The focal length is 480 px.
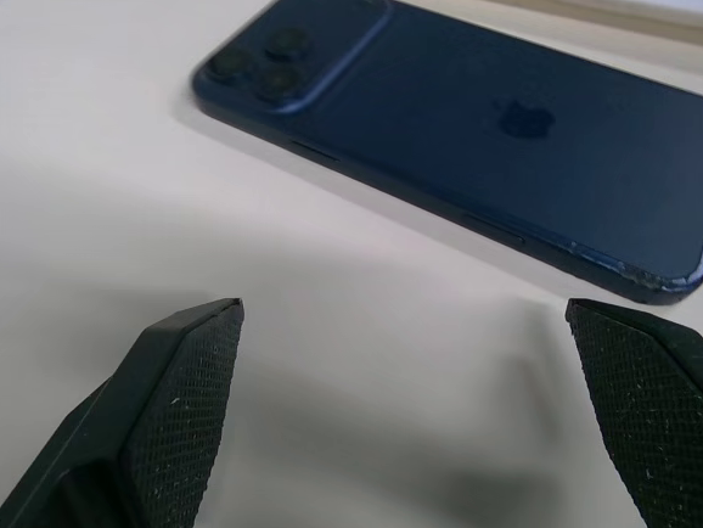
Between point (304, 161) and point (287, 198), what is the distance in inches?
0.58

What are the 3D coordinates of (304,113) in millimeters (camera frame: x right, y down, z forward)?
(-14, -45, 143)

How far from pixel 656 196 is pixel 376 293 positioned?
78mm

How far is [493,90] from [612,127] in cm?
3.6

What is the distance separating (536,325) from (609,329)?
0.093 ft

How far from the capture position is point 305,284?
120 mm

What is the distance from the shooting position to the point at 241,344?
0.110 metres

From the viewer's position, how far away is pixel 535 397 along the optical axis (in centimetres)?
10.3

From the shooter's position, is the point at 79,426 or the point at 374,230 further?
the point at 374,230

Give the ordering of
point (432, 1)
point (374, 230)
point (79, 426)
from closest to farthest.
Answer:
1. point (79, 426)
2. point (374, 230)
3. point (432, 1)

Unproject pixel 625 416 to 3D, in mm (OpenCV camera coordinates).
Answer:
(46, 26, 78)

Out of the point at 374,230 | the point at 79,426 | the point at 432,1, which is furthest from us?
the point at 432,1

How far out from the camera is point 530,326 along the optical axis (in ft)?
0.369

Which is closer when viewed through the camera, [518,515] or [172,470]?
[172,470]

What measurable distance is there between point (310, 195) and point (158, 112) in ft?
0.213

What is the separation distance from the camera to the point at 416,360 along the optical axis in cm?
10.8

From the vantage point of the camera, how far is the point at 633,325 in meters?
0.078

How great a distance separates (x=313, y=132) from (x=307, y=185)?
0.015m

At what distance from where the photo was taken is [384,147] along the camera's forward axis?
0.442 feet

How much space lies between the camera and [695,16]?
16.6cm

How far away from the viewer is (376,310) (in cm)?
11.5

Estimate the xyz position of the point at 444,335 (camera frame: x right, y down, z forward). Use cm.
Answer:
(2.2, 1.7, 11.2)

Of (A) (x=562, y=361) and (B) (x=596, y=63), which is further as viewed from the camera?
(B) (x=596, y=63)
